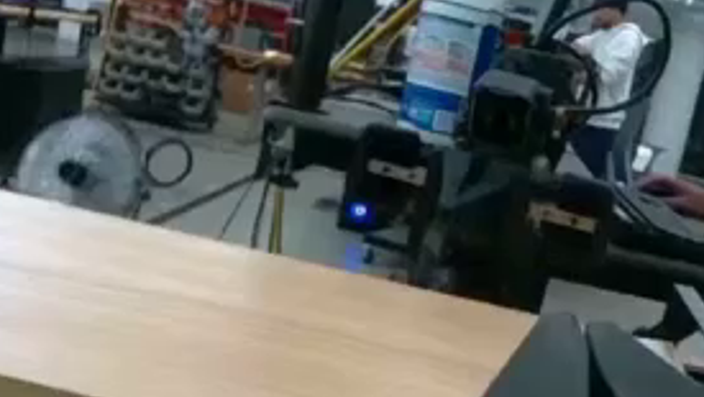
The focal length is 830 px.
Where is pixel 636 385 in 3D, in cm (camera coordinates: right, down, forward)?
(2.9, 1.9, 8.0)

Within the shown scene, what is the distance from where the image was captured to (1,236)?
0.415 meters

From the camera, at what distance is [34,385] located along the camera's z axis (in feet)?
0.918

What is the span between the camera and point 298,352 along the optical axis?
0.344 metres

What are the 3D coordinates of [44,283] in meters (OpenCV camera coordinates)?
(-0.123, 0.035, 0.370)

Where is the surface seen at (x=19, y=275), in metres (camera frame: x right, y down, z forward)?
(-0.133, 0.032, 0.371)

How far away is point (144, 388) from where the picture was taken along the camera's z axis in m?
0.285

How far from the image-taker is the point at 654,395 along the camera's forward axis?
0.251 ft

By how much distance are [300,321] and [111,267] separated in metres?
0.092

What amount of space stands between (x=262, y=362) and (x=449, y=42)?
1.058ft

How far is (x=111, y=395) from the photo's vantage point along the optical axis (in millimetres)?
278

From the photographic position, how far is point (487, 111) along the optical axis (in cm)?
54.6

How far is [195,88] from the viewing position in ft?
11.273

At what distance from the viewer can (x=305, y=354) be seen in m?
0.343
